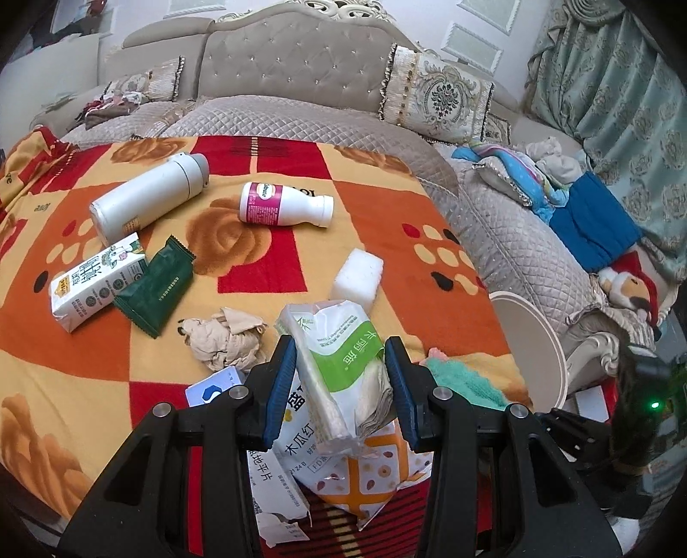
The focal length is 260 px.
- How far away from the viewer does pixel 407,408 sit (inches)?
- It's about 3.0 in away.
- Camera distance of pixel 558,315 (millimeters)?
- I'd estimate 602 mm.
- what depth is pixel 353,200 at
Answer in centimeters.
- Close to 39.5 cm.
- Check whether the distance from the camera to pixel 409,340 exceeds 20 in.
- No.
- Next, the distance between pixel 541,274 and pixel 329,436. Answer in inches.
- Estimated: 35.9 in.
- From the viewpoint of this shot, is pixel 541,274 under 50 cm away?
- No.
